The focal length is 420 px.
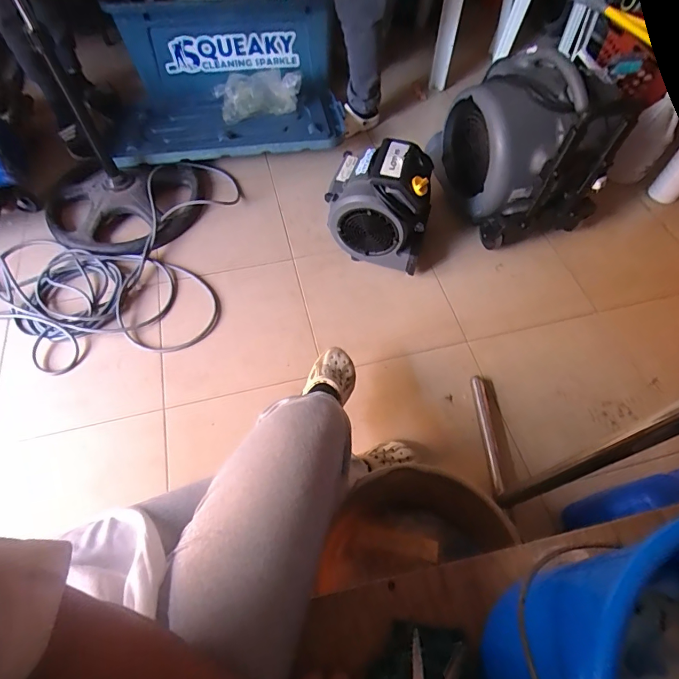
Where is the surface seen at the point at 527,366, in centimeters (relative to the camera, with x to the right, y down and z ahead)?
(49.6, 7.1, 109.6)

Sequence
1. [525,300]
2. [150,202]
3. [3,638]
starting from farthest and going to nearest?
[150,202]
[525,300]
[3,638]

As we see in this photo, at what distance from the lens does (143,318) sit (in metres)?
1.194

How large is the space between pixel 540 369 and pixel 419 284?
40.5cm

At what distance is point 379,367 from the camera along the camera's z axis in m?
1.095

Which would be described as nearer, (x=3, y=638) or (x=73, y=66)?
(x=3, y=638)

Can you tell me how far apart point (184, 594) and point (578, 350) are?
3.627ft

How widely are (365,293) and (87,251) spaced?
0.839 meters

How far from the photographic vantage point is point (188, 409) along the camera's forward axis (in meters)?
1.039

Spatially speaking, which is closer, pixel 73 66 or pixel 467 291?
pixel 467 291

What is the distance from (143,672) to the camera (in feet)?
0.999

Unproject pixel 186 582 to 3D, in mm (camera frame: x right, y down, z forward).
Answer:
(-136, 215, 368)

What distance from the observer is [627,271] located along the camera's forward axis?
4.046 ft

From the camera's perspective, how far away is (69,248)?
1.267 meters

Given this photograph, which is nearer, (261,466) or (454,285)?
(261,466)

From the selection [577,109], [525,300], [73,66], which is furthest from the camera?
[73,66]

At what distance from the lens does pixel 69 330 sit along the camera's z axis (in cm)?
111.0

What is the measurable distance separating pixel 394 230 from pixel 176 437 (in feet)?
2.505

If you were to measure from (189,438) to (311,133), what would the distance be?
1.093 metres

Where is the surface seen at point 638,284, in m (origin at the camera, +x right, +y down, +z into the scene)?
(0.869, -0.159, 1.208)

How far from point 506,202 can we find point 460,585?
3.291ft

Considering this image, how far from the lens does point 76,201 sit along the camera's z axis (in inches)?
54.22

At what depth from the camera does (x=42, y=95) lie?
1.431 meters
